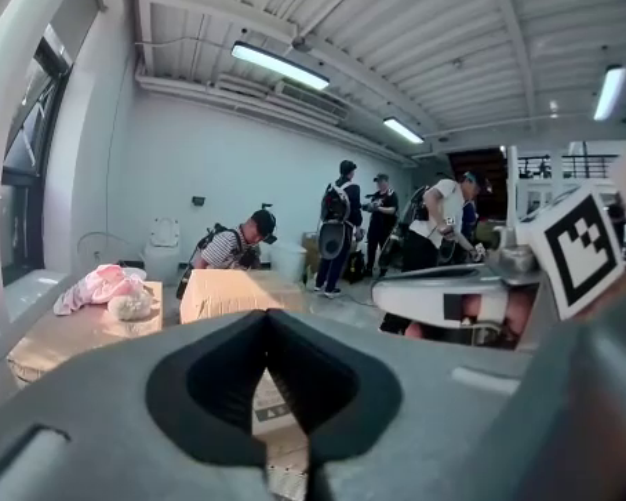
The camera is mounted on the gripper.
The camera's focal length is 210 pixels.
**Question:** Does the camera see the spot at pixel column 150, row 32 from a shorter distance than the spot at pixel column 215, row 28? (Y/N)
**Answer:** Y

**Question:** Need to know the nearer one: the spot at pixel column 207, row 17 or the spot at pixel column 302, row 254.
**Answer:** the spot at pixel column 207, row 17

**Question:** Out of the spot at pixel column 95, row 155 and the spot at pixel column 145, row 167, which one is the farther away?
**Answer:** the spot at pixel column 145, row 167

**Question:** How far into the scene is the spot at pixel column 138, row 171, counting from the camera, in meters?
**Answer:** 2.05 m

**Question:** need distance the spot at pixel column 302, row 254 to the spot at pixel column 138, row 171
(Unit: meters)
**Answer:** 2.65 m

**Question:** Quick check: how far is the spot at pixel column 207, row 17 from the spot at pixel column 95, row 155, in meters?
**Answer:** 1.76 m

